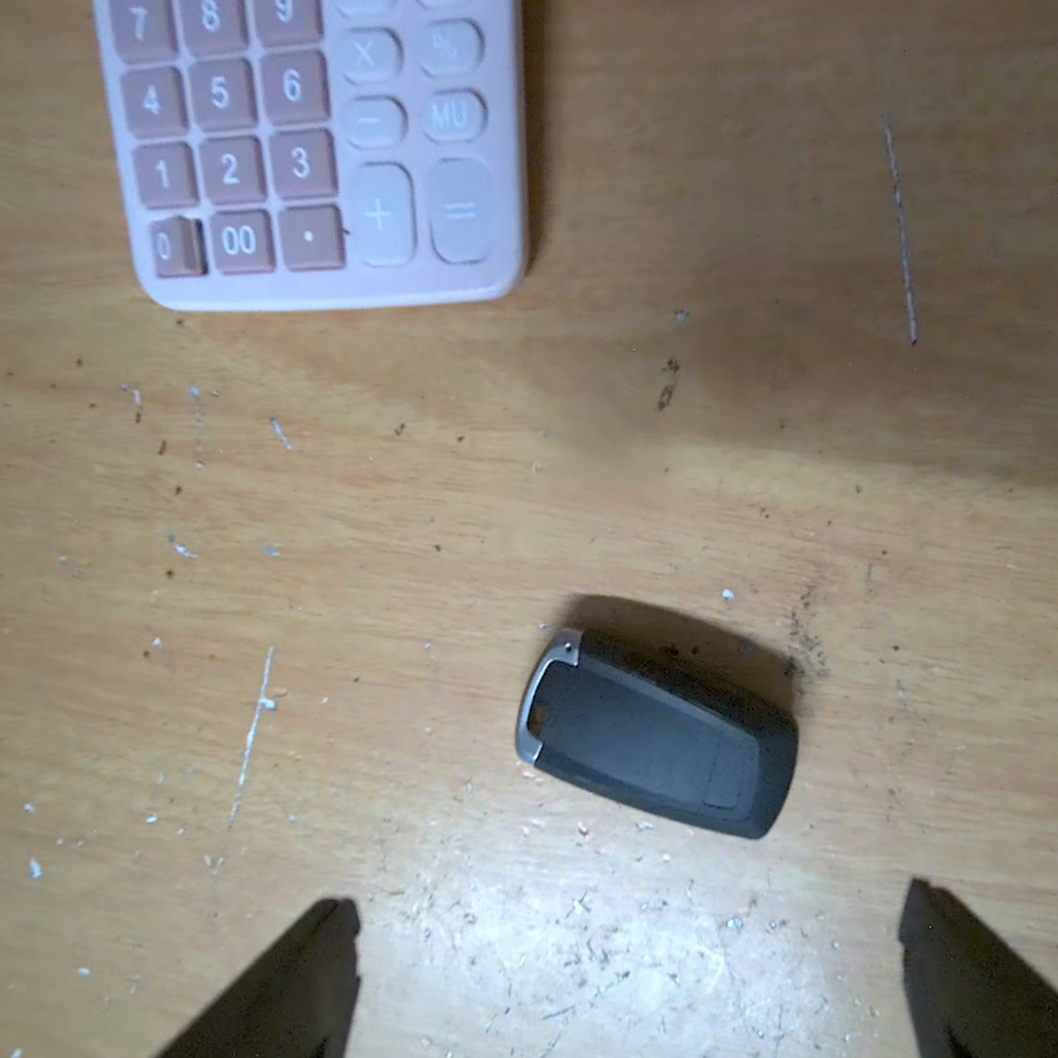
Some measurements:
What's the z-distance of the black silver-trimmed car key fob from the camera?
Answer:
approx. 16.6 cm
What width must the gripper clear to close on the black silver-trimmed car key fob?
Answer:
approx. 3.7 cm
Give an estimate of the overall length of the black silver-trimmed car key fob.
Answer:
approx. 7.3 cm
